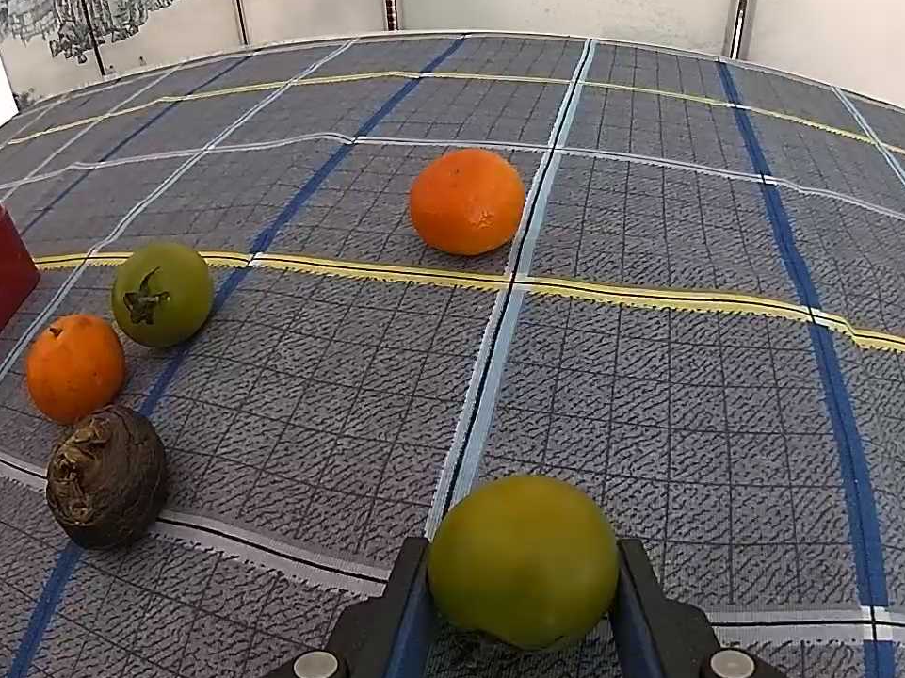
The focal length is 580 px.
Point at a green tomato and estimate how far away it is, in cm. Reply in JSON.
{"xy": [522, 561], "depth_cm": 9.8}
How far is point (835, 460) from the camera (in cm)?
14.5
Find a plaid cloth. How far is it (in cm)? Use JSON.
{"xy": [714, 428], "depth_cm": 15.3}
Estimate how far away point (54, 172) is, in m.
0.300
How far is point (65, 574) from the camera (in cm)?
12.0
